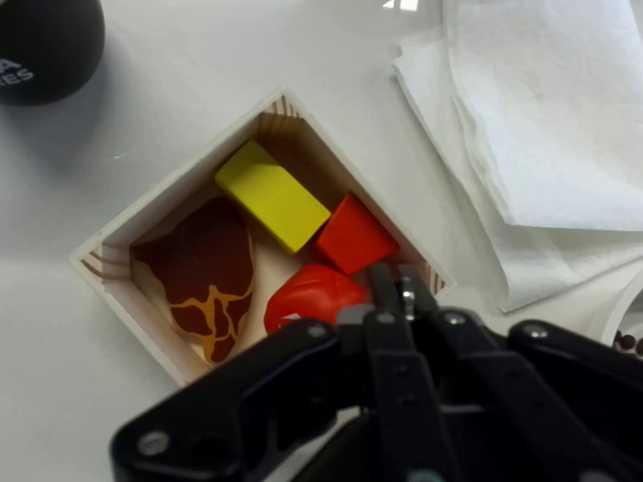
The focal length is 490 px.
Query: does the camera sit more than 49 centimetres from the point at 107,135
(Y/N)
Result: N.
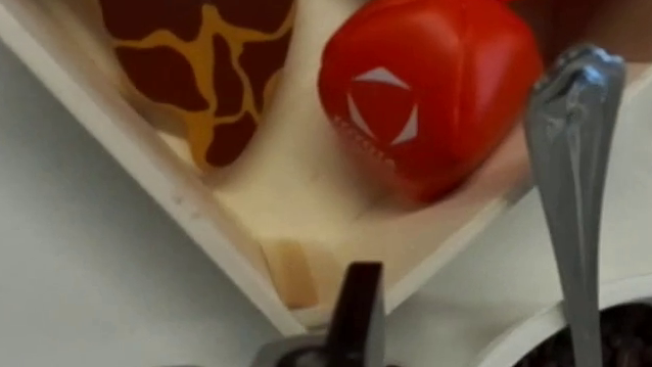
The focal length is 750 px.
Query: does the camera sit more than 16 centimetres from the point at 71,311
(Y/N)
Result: Y.
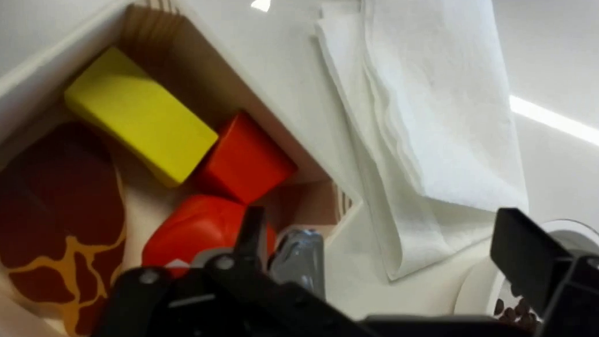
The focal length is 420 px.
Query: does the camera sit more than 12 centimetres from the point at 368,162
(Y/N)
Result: Y.
